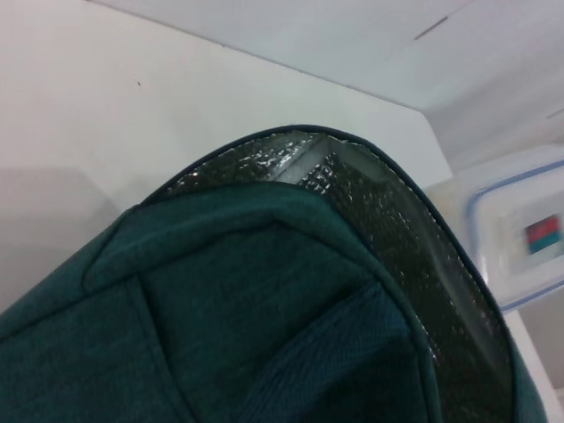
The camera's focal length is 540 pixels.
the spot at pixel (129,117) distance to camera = 391mm.
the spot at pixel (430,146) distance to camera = 868mm.
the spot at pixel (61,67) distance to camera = 363mm.
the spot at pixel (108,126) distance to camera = 372mm.
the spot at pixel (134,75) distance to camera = 415mm.
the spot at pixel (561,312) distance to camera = 1546mm.
